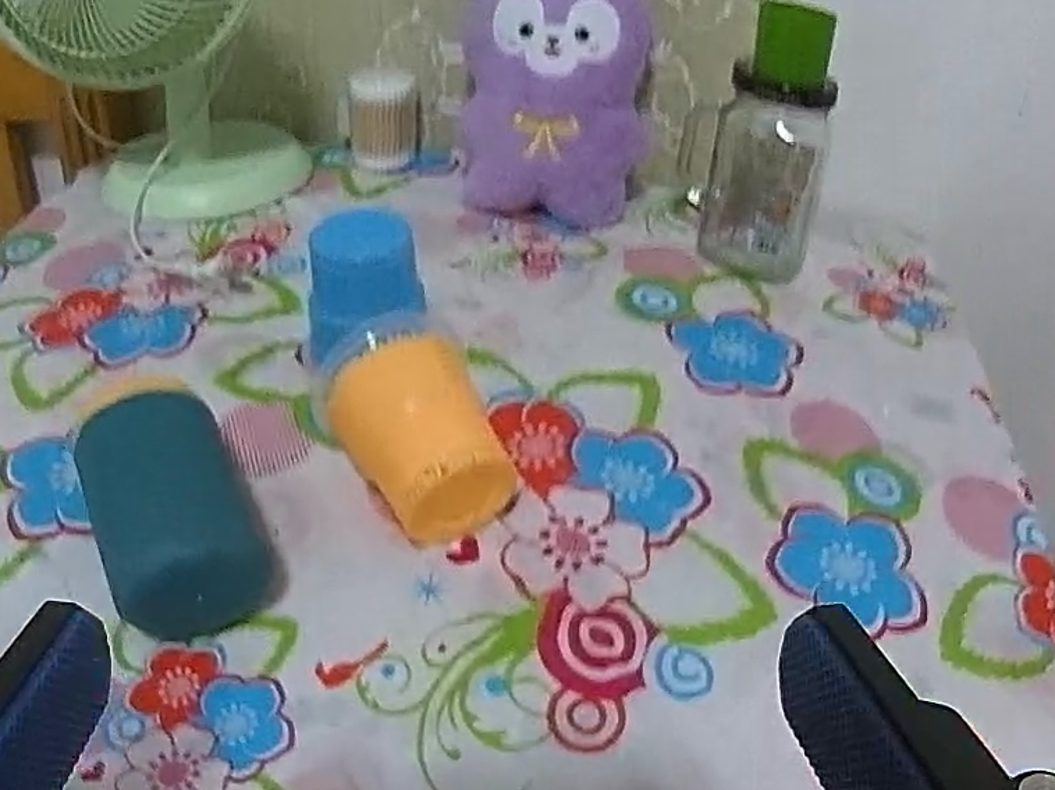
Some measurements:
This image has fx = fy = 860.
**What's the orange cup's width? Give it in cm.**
The width of the orange cup is 5.9 centimeters.

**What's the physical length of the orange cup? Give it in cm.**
In the real world, the longest dimension of the orange cup is about 9.0 centimeters.

